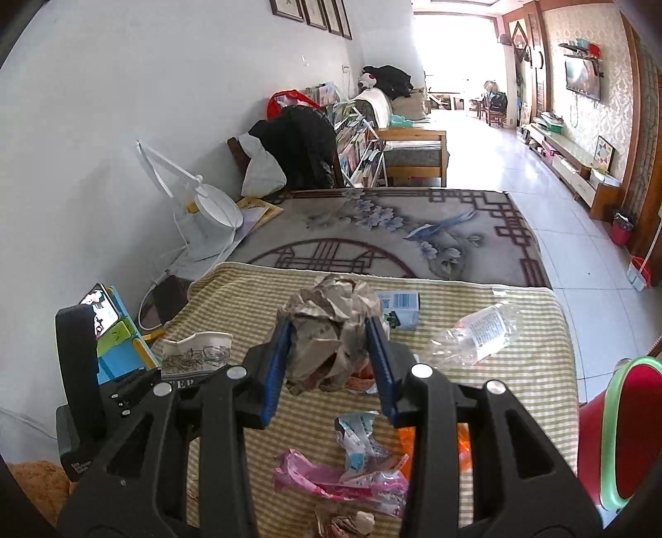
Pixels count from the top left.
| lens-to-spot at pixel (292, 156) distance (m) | 0.822 |
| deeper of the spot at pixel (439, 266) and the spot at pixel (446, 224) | spot at pixel (446, 224) |
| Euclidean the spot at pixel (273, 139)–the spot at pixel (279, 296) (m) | 0.597 |
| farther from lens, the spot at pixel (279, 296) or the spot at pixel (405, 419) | spot at pixel (279, 296) |
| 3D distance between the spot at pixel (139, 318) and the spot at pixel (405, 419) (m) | 0.645 |
